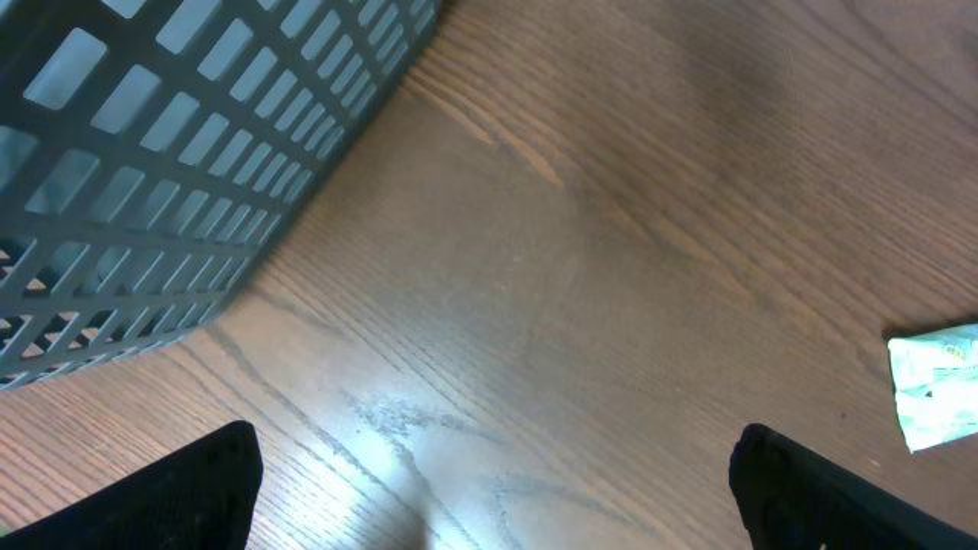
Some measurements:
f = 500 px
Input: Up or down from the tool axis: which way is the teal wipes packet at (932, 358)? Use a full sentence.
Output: To aim directly at the teal wipes packet at (932, 358), the end effector must shift, in its own frame, down.
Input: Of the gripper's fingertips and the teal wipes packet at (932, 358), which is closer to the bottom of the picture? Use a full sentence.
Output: The gripper's fingertips are closer to the bottom edge than the teal wipes packet at (932, 358).
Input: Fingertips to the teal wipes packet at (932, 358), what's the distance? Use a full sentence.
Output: The teal wipes packet at (932, 358) is located 16.1 in from the end effector's fingertips.
